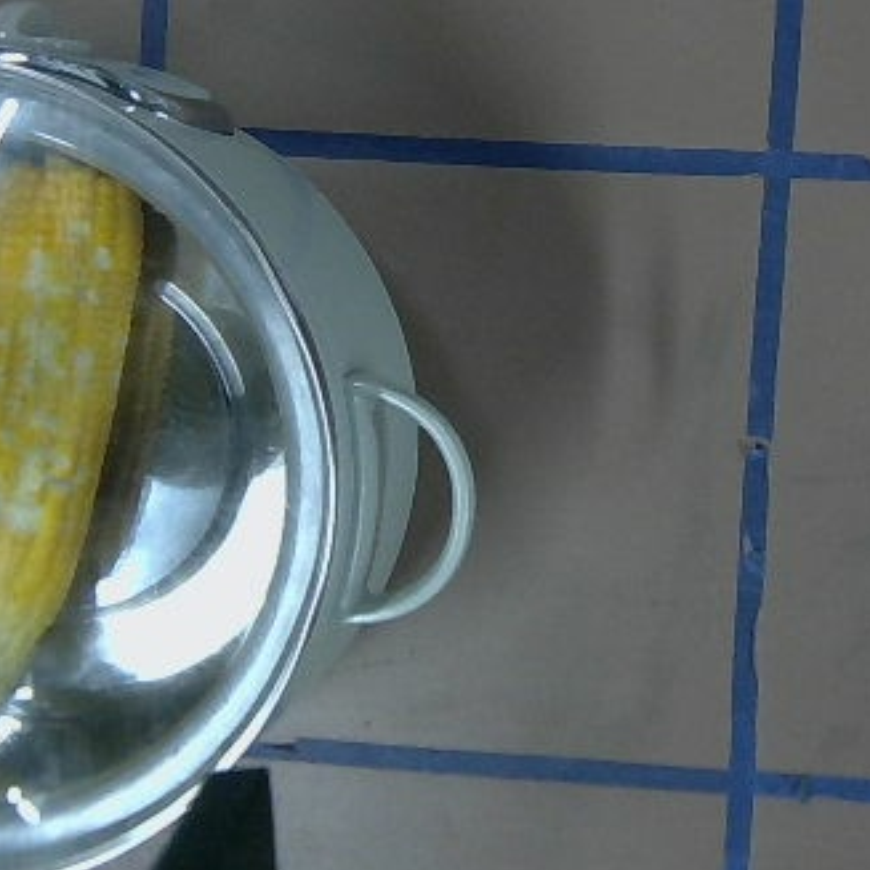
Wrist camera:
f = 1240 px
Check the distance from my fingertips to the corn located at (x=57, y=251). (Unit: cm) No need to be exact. 29
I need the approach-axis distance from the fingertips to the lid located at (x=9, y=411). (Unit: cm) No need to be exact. 23
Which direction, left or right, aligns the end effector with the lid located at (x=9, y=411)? left
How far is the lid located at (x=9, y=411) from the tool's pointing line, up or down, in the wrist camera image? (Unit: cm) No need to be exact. 1 up
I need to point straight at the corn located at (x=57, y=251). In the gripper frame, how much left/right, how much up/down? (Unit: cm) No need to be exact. 17 left and 6 up
